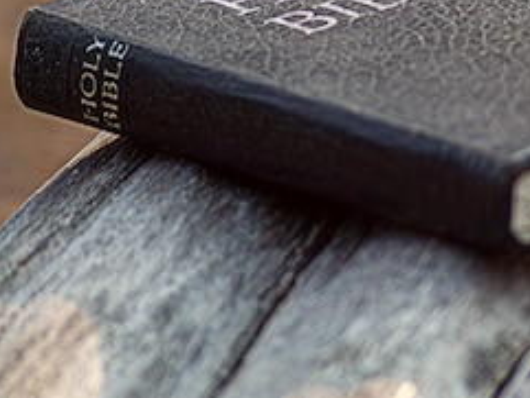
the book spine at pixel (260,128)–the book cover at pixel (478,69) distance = 4.6 cm
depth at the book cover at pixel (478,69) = 46.0 cm
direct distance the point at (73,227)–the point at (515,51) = 10.1 cm
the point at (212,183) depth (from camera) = 48.7 cm
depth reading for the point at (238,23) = 49.1 cm
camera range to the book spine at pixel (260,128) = 46.4 cm
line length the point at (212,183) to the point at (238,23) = 3.5 cm
